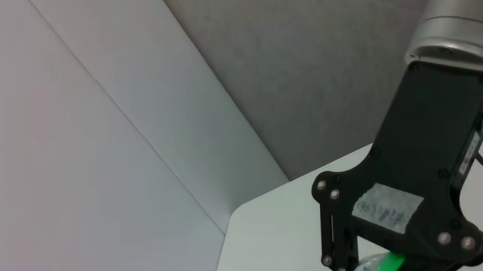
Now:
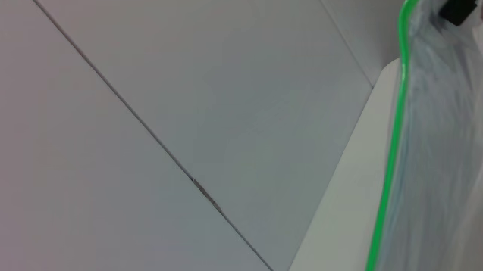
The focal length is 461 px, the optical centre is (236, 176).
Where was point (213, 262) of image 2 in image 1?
out of view
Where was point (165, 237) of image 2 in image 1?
out of view
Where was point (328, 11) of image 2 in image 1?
[171, 166]
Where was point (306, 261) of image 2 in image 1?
out of view
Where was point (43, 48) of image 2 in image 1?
out of view
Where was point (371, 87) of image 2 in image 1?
[222, 233]
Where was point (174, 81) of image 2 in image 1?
out of view
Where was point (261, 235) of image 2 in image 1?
out of view
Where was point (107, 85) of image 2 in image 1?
out of view
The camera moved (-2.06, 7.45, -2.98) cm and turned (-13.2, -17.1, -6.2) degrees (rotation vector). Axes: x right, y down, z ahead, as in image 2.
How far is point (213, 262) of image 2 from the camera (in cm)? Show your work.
In image 1: out of view, so can't triangulate
Depth by eye ≈ 45.6 cm
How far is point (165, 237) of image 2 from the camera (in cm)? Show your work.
In image 1: out of view, so can't triangulate
Depth by eye ≈ 42.2 cm
